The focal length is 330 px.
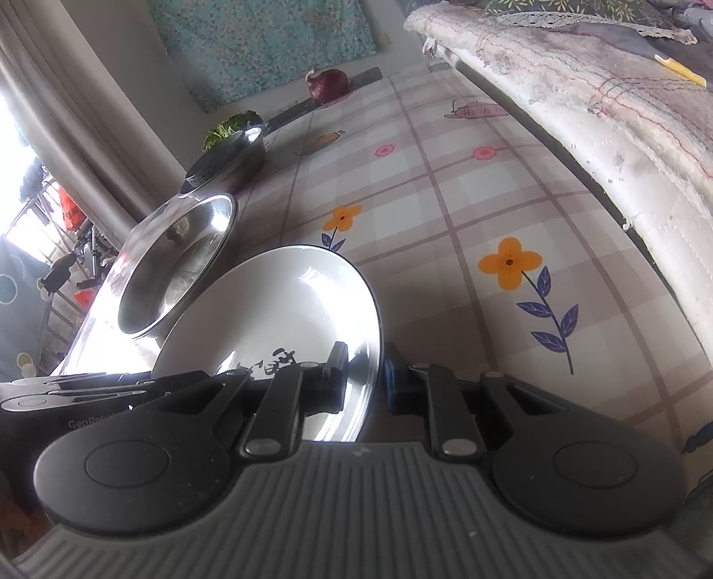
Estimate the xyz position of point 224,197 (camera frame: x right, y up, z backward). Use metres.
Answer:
(-0.152, 0.081, -0.344)

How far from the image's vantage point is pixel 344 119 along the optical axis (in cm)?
44.4

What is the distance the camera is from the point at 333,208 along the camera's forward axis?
294mm

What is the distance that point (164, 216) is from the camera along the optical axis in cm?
58.6

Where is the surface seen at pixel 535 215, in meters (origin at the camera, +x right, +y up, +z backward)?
(0.110, 0.034, -0.187)

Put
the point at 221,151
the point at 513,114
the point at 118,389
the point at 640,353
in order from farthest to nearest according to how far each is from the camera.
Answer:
the point at 221,151, the point at 513,114, the point at 118,389, the point at 640,353

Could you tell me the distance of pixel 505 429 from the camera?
6.1 cm

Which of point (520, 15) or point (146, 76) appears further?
point (146, 76)

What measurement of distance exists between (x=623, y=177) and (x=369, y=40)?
6.755 feet

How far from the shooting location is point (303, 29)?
5.323 ft

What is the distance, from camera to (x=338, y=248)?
25.2 cm

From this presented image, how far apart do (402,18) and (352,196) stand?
1.977m

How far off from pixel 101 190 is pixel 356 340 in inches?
72.86

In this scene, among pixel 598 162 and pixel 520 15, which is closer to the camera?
pixel 598 162

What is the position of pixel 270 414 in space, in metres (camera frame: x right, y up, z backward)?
(-0.020, -0.032, -0.066)

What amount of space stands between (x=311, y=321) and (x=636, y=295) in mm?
178

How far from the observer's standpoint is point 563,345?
0.131m

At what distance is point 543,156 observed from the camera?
222 millimetres

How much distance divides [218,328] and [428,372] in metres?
0.168

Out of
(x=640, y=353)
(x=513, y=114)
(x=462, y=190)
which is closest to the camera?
(x=640, y=353)

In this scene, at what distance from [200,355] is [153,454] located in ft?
0.575

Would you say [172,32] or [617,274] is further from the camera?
[172,32]

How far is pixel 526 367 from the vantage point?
134mm
